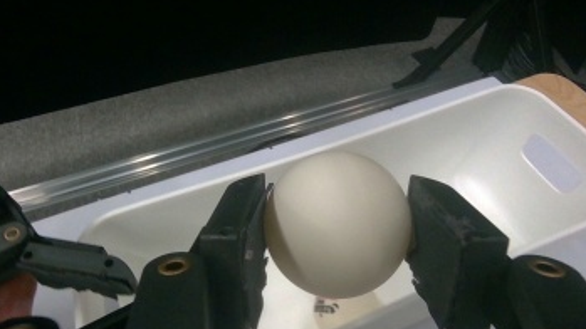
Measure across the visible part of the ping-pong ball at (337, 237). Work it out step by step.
Real span ~ 3.9 cm
Endpoints: (337, 151), (337, 297)
Apparent span = 297 - 151 = 146 px
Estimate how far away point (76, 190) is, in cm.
111.6
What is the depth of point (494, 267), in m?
0.074
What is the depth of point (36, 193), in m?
1.109
